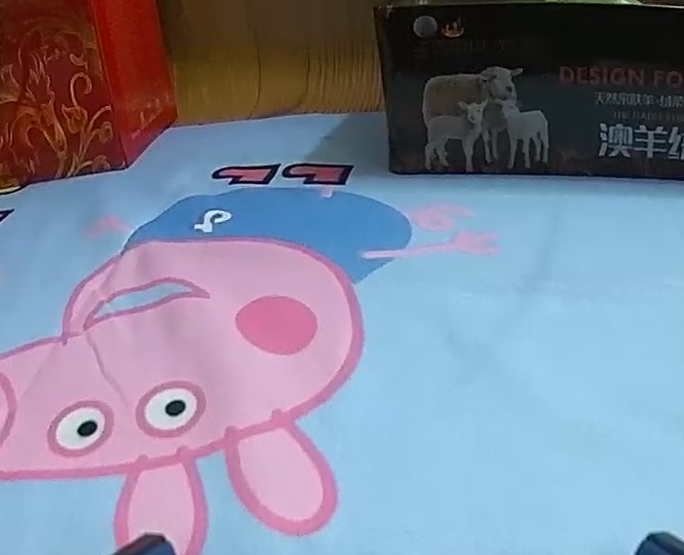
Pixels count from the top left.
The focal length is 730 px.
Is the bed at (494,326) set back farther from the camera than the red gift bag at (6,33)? no
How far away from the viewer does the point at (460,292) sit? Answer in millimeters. 251 millimeters
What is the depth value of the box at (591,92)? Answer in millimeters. 316 millimeters
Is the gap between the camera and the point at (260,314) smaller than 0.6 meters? yes
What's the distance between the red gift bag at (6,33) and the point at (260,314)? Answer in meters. 0.287 meters
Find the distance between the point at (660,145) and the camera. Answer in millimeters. 318 millimeters
